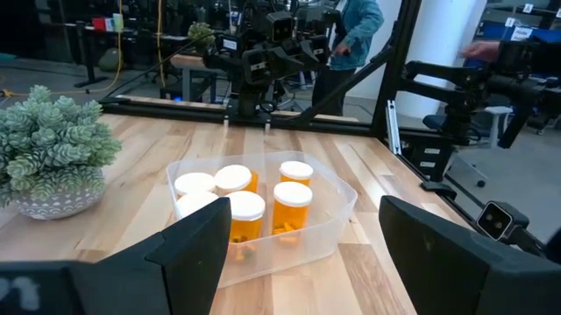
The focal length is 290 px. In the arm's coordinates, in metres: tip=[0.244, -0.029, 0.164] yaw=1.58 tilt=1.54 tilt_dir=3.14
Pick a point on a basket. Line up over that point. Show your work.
Basket: at (323, 234)
Going straight down, the gripper lands: below the image
Error right in the image ≈ 0.055 m
Error up in the image ≈ 0.176 m
Image right, in the arm's axes = (cos(yaw), sin(yaw)) = (cos(1.58), sin(1.58)) = (-0.009, 1.000)
Image up, in the arm's axes = (-sin(yaw), cos(yaw)) = (-1.000, -0.009)
Move = error right * image right + error up * image up = 0.055 * (-0.009, 1.000) + 0.176 * (-1.000, -0.009) = (-0.176, 0.053) m
Target = tip + move = (0.244, -0.029) + (-0.176, 0.053) = (0.068, 0.024) m
Length of the move = sqrt((-0.176)^2 + 0.053^2) = 0.184 m
Lined up already (within 0.02 m)? 0.184 >= 0.02, so no
